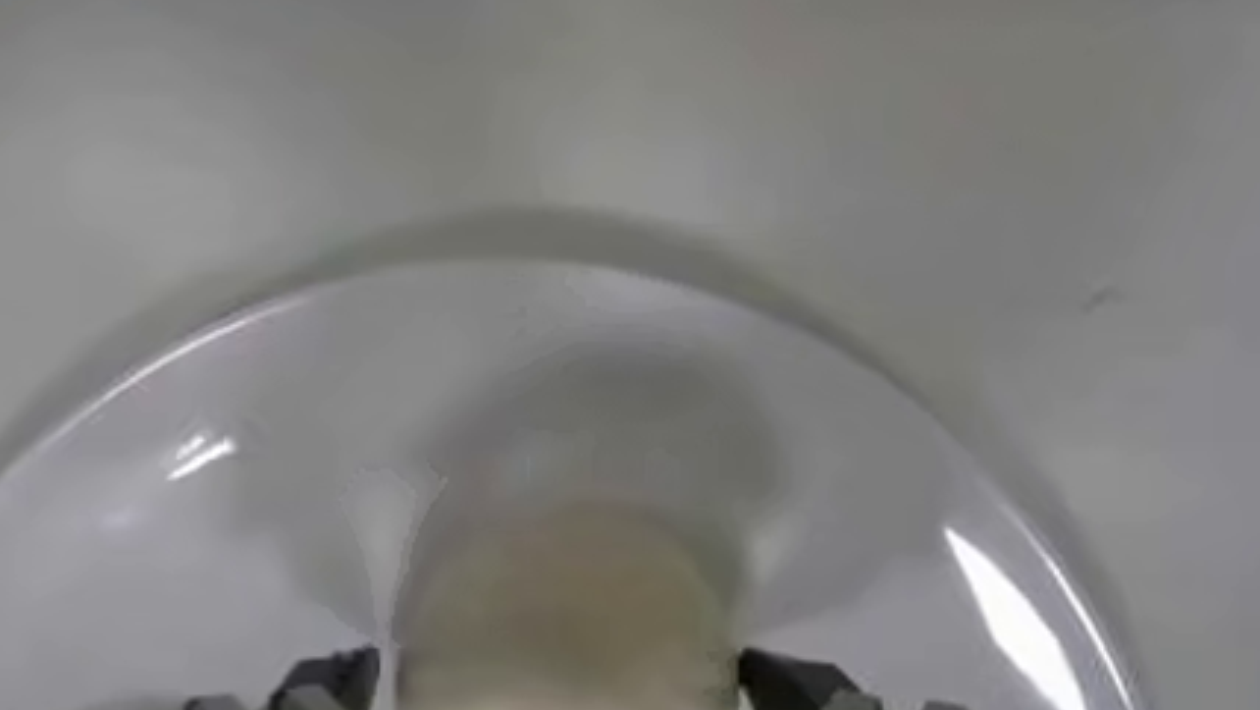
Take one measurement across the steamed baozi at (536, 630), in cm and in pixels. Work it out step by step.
Physical size ≈ 8.1 cm
Endpoints: (401, 630), (731, 630)
Size in the image = 731 − 401 = 330 px
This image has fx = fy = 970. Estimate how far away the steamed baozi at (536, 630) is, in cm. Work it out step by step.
Depth = focal length × physical size / size in the image = 970 × 8.1 / 330 = 23.8 cm
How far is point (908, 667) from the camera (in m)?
0.241
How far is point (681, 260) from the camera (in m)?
0.263
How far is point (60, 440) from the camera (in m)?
0.227
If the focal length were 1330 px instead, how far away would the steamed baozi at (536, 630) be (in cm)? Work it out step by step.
Depth = focal length × physical size / size in the image = 1330 × 8.1 / 330 = 32.6 cm
